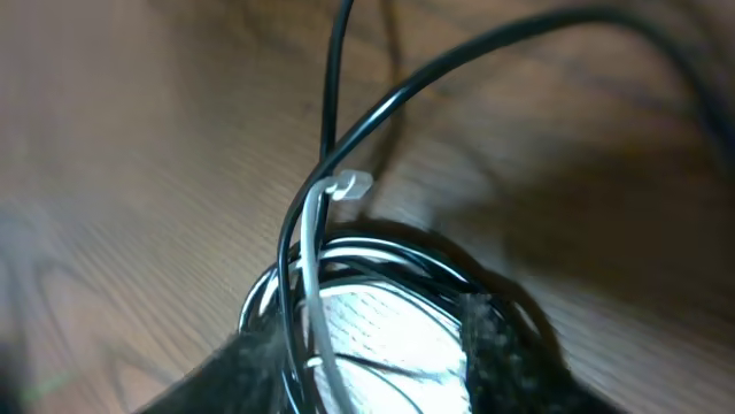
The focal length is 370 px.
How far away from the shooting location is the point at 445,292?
0.397ft

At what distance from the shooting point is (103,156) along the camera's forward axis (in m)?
0.23

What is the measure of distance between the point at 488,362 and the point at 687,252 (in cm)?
6.5

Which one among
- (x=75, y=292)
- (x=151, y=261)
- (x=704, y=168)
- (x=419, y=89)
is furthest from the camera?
(x=75, y=292)

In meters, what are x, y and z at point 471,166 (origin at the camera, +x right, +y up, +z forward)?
(0.034, 0.012, 0.118)

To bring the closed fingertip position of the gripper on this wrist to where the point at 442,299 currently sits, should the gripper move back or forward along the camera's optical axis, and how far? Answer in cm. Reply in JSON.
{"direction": "forward", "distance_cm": 2.7}

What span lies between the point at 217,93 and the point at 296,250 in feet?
0.28

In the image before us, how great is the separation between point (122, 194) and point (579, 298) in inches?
9.40

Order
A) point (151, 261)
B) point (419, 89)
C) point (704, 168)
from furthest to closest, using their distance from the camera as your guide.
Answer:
point (151, 261)
point (419, 89)
point (704, 168)

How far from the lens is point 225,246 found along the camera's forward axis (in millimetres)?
179

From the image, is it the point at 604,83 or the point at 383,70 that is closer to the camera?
the point at 604,83

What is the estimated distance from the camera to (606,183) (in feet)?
0.33

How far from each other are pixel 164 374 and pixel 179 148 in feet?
0.43

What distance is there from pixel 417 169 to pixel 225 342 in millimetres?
131

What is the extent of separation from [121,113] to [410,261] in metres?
0.20

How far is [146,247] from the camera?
21.3cm

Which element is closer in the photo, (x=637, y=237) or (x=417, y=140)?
(x=637, y=237)

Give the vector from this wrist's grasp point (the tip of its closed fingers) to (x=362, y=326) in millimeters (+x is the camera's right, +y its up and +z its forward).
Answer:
(-1, -11, 47)

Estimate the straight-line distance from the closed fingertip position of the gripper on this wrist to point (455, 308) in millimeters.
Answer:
39

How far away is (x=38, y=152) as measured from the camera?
0.28m

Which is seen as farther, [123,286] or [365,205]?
[123,286]

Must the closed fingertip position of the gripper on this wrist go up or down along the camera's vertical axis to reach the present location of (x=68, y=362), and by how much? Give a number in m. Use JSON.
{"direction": "down", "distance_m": 0.083}

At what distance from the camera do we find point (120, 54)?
212mm

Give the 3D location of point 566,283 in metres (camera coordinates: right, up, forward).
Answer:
(0.058, -0.022, 0.107)

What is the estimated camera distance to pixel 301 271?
0.475 feet

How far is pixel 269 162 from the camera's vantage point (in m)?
0.16

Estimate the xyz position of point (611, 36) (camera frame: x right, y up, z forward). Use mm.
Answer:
(65, 44, 97)
